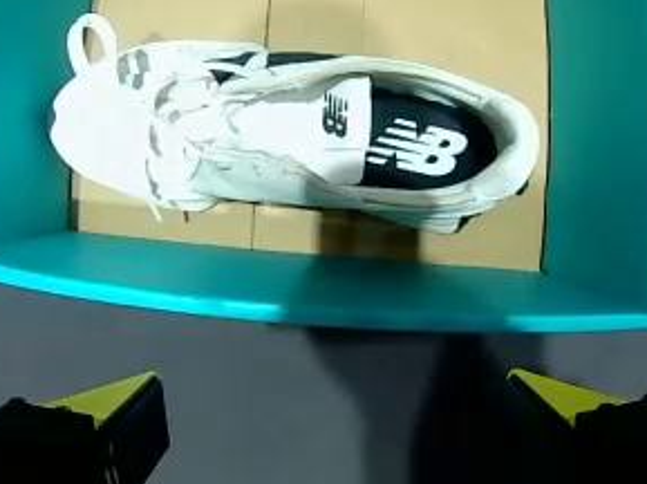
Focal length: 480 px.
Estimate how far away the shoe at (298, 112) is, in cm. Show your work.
Actual size ≈ 7.4 cm
Endpoints: (284, 203), (307, 55)
Size in the image = √((307 - 284)² + (203 - 55)²) = 150 px
Distance = focal length × actual size / size in the image = 480 × 7.4 / 150 = 23.7 cm
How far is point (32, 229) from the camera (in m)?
0.270
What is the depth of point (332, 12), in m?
0.318
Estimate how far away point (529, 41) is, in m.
0.320
